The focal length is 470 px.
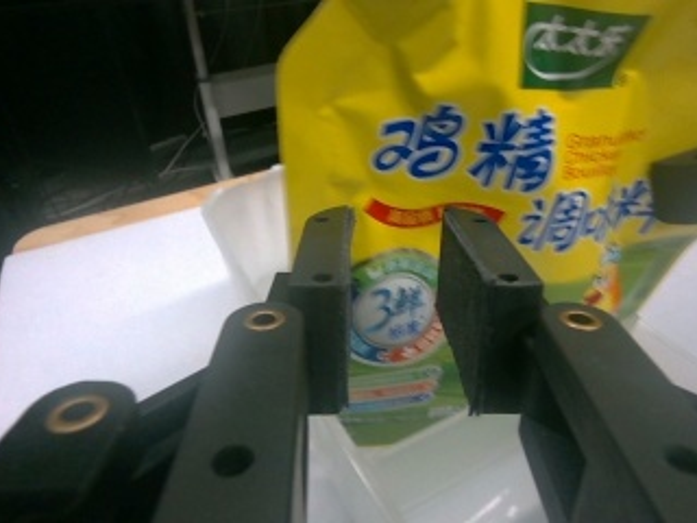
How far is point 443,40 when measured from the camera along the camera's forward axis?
0.11 metres

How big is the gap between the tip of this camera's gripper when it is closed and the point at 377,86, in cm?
4.0

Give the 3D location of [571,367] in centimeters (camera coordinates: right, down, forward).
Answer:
(3.1, 1.4, 6.3)

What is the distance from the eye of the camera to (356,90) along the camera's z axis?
0.12 m

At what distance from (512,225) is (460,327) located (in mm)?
52

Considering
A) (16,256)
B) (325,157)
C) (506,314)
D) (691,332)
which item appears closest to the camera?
(506,314)

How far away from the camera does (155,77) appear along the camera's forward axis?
1.60 metres

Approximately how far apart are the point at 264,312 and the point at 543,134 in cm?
8.9

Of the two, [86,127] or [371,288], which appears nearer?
[371,288]

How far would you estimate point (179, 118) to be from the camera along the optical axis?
1721 millimetres

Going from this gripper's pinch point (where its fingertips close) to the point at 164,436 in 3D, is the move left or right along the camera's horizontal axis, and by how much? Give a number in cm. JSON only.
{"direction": "left", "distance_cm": 3.5}

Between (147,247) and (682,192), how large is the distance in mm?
327

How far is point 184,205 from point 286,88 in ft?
1.09

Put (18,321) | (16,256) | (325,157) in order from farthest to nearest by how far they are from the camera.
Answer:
(16,256) > (18,321) > (325,157)

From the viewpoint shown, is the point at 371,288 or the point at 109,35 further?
the point at 109,35

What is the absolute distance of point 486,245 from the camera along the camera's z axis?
3.66 inches

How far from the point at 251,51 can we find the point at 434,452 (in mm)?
1755

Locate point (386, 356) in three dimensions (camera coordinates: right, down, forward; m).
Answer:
(0.013, 0.032, 0.159)

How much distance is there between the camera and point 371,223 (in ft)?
0.45

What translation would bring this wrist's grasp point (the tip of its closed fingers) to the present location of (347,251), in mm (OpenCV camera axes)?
(-9, 3, -12)

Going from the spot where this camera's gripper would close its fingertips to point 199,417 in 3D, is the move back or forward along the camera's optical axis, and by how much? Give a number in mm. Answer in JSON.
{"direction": "back", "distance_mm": 50}

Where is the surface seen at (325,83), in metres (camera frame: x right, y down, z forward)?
(-0.005, -0.043, 0.115)

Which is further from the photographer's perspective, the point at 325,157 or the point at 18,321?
the point at 18,321

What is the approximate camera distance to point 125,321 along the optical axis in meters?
0.29

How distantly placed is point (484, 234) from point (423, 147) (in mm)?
39

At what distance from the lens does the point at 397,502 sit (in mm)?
195

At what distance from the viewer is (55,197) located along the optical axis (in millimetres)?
1704
